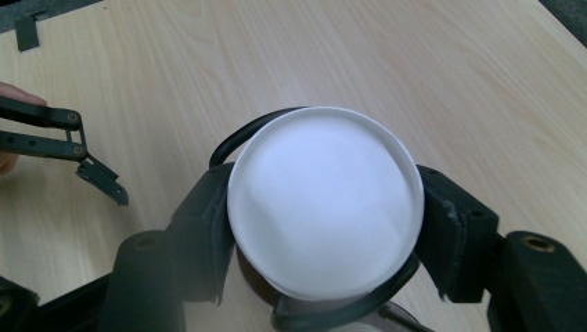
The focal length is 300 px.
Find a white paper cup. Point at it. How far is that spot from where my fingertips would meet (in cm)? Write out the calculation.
Where the fingertips would meet: at (316, 188), depth ≈ 11.2 cm
White paper cup: at (327, 192), depth ≈ 8.2 cm
Forward = object depth − fingertip depth = 8.2 − 11.2 = -3.0 cm
Right of the fingertips ≈ 0.1 cm
Down from the fingertips ≈ -0.1 cm
Straight-line distance = √(forward² + right² + down²) = √((-3.0)² + 0.1² + (-0.1)²) = 3.0 cm
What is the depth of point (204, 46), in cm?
31.5
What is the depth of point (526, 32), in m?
0.310
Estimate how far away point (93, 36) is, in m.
0.324
